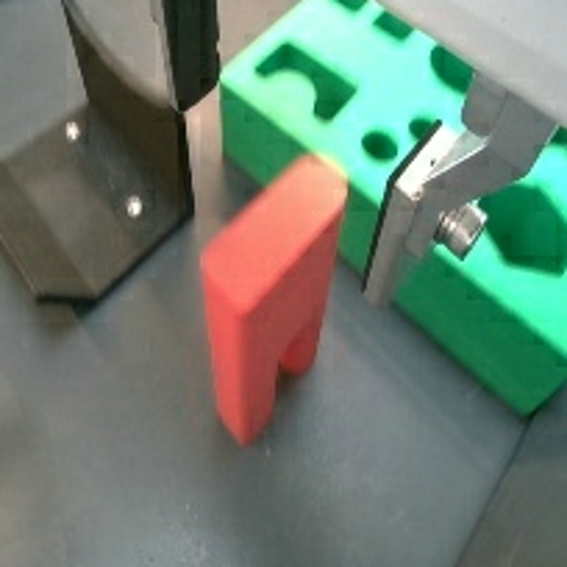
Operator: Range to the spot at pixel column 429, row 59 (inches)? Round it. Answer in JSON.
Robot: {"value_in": 12}
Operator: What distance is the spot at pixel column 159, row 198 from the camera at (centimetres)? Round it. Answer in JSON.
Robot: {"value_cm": 28}
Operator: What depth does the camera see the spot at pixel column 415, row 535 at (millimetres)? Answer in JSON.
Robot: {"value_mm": 214}
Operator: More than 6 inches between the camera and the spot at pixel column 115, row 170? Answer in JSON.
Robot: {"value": true}
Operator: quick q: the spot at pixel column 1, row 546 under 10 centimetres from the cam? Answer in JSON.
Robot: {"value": false}
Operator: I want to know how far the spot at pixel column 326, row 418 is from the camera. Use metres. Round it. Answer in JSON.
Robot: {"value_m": 0.23}
